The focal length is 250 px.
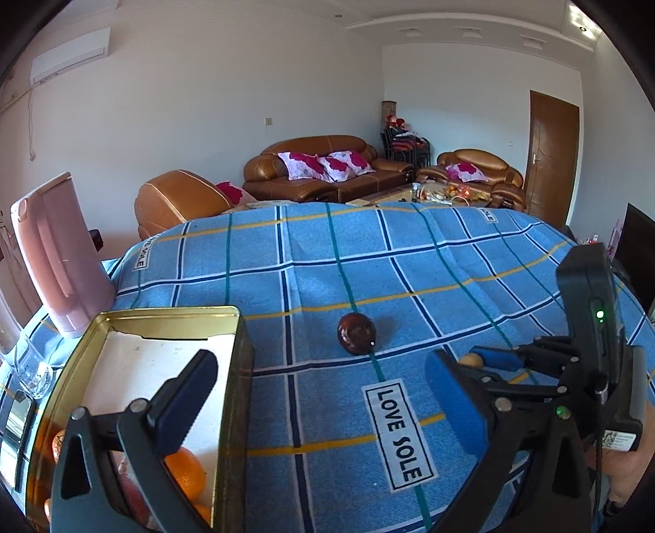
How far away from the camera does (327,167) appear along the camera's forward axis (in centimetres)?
237.2

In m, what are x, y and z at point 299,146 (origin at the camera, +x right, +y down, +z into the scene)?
(-0.230, -1.514, 2.547)

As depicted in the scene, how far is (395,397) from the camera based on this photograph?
186 millimetres

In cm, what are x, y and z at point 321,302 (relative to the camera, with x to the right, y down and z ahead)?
(0.2, 2.6, 29.2)

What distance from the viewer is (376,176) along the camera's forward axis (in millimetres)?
2648

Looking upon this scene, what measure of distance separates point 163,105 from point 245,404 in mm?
2537

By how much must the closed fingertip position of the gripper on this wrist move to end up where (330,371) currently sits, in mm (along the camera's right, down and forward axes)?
(9, 47, 83)

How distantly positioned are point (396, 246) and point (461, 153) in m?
3.708

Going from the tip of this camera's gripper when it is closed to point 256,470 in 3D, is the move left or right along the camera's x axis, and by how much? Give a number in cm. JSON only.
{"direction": "left", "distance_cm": 4.5}

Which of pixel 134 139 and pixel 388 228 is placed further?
pixel 134 139

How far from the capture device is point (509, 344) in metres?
0.211

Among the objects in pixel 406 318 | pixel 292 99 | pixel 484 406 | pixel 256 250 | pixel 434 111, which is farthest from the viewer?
pixel 434 111

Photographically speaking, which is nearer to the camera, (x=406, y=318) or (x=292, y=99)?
(x=406, y=318)

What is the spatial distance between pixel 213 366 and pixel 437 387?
4.13 inches

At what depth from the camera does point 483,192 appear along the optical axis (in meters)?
2.402

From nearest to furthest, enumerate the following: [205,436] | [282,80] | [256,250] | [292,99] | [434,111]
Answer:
[205,436]
[256,250]
[282,80]
[292,99]
[434,111]

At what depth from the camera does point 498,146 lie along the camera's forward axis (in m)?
2.688

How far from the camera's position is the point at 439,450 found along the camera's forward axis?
0.140 metres

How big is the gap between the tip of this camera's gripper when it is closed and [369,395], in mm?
95

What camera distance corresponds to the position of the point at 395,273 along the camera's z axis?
32.7 cm

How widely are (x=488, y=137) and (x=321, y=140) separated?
102.62 inches

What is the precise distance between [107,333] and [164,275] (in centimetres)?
13.0

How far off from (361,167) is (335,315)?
2.837 meters

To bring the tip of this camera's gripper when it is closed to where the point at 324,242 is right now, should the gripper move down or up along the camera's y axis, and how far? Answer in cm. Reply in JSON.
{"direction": "up", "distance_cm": 8.8}

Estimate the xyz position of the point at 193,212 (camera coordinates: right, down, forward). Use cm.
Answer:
(-58.7, -31.5, 102.5)

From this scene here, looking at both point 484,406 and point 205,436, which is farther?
point 205,436

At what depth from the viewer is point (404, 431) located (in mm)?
159
